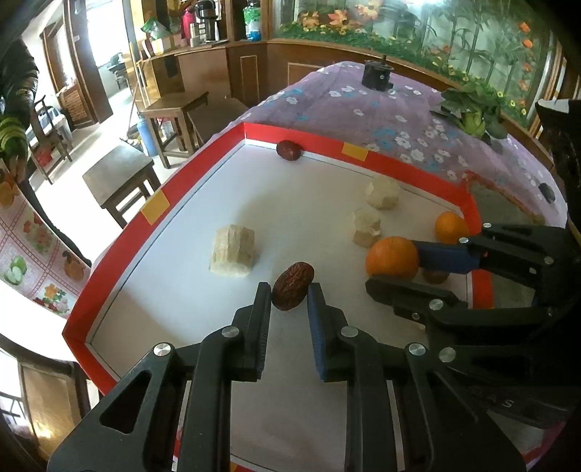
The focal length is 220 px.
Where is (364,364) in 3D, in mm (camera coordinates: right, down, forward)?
(25, 41, 61)

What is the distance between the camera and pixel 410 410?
0.149 ft

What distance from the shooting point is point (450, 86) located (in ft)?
2.495

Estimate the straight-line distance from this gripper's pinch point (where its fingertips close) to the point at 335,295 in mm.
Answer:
31

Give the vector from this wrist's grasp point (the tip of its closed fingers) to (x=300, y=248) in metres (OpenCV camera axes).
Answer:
(0.009, -0.027, 0.025)

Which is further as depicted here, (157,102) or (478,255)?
(157,102)

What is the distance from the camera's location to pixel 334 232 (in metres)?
0.165

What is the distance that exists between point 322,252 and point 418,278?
0.075m

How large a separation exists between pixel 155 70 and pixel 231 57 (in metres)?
0.824

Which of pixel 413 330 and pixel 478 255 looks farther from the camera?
pixel 413 330

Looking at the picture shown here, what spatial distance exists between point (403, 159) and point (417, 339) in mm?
211

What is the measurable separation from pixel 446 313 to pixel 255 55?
149.6cm

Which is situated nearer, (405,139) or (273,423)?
(273,423)

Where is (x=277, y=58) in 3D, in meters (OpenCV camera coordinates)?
(-0.064, -1.084, 1.037)

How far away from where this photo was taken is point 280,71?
1113 millimetres

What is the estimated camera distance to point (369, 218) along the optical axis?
15.3 cm

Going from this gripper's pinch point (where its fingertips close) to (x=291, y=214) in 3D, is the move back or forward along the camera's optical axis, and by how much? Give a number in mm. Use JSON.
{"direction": "forward", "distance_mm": 43}

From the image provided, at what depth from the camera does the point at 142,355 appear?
0.343 feet

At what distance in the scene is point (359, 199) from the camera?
0.186 metres

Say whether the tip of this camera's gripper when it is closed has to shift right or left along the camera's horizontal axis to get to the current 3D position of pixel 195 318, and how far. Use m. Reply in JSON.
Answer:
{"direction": "left", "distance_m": 0.057}

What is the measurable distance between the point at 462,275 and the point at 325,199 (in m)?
0.137

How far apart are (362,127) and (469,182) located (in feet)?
0.548

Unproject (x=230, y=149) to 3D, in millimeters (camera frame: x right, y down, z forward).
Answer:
(-60, -91, 215)

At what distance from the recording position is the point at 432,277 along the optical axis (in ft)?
0.440

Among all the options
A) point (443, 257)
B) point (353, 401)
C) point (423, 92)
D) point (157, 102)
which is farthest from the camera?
point (157, 102)

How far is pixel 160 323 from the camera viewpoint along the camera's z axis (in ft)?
0.390

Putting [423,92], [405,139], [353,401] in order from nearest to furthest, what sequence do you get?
[353,401] → [405,139] → [423,92]
